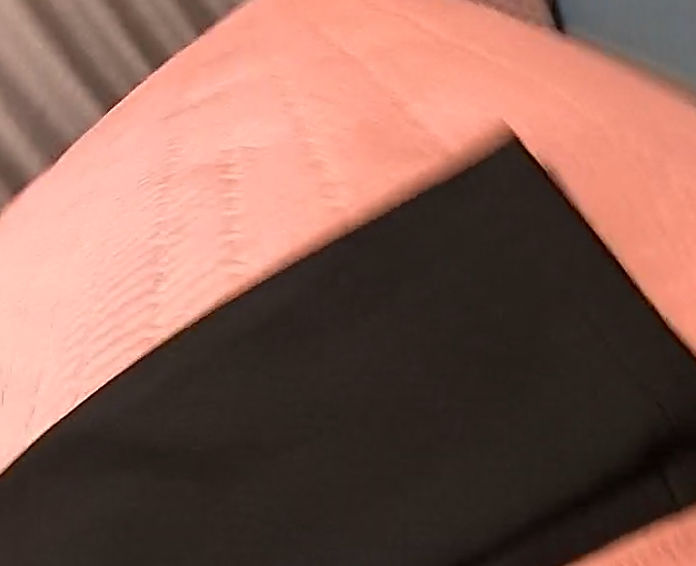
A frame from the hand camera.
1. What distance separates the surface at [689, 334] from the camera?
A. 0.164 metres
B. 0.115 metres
A.
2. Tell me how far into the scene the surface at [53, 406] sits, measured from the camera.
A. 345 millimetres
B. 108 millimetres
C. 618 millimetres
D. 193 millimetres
A.
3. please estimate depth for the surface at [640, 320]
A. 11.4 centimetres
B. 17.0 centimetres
B.
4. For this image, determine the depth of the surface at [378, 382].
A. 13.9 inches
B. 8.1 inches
B.
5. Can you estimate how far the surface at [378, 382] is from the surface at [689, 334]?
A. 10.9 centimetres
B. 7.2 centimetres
A.
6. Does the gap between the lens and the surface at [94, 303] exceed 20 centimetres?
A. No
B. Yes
B.
